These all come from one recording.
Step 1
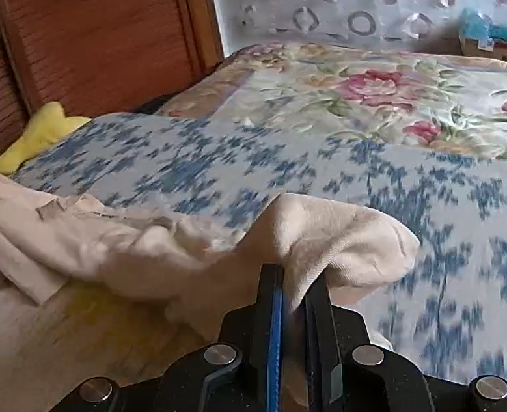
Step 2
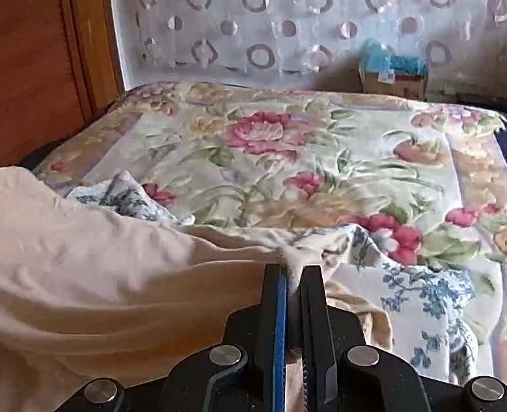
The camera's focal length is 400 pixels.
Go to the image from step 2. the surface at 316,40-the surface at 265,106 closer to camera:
The surface at 265,106.
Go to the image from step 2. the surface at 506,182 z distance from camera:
0.679 m.
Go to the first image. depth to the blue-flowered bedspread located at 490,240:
0.259 m.
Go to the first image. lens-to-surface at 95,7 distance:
1.037 m.
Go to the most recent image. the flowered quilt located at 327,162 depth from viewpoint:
0.789 m.
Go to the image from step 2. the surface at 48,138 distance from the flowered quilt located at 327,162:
0.955 m.
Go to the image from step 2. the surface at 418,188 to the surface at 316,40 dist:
1.309 m.
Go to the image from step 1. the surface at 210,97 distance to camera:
1.178 m.
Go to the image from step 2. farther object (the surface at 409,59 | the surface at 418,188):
The surface at 409,59.
